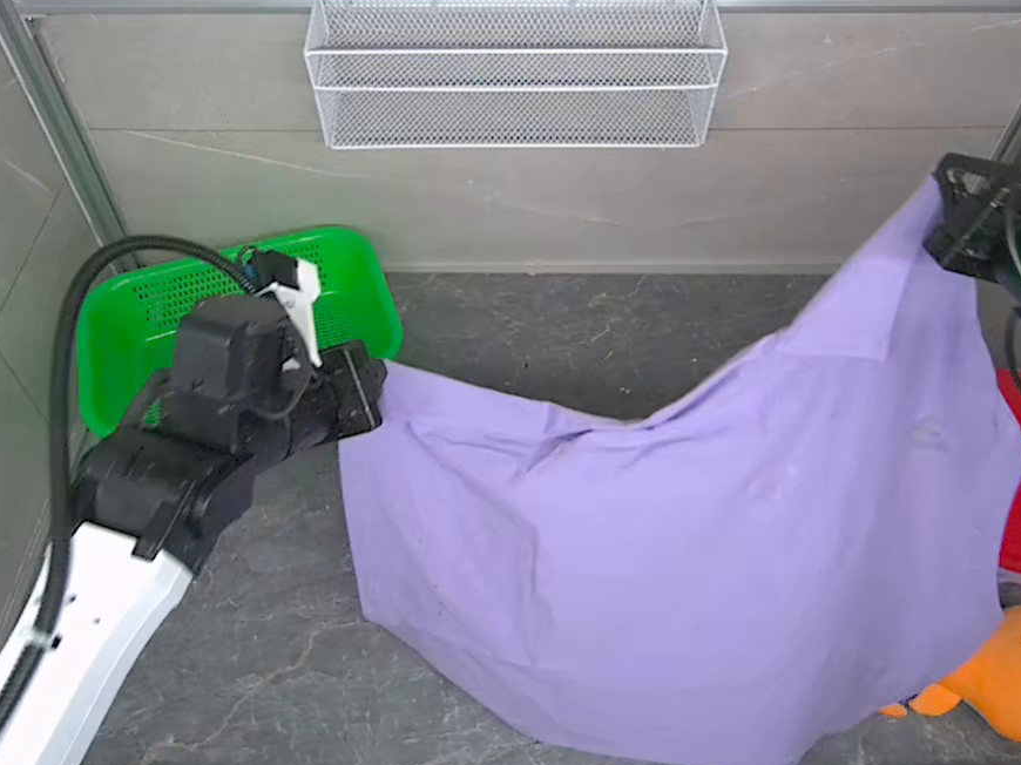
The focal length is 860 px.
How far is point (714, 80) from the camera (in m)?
0.892
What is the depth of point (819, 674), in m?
0.743
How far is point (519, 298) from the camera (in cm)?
119.9
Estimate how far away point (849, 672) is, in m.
0.759
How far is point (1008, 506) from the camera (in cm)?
68.6
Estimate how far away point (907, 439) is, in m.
0.692
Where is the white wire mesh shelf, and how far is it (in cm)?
(367, 81), 89.7 cm
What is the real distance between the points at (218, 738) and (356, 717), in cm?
13.3
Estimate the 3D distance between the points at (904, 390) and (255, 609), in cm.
67.8
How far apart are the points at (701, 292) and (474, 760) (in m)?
0.690
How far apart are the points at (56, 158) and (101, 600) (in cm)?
81.0
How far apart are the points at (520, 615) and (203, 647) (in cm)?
37.0
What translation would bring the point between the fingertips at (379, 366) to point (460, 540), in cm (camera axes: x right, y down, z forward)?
6.7, 15.1, 2.3
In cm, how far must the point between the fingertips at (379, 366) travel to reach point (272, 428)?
17.1
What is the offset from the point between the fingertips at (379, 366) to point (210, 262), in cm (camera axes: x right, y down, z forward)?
-9.4, -7.4, -14.1
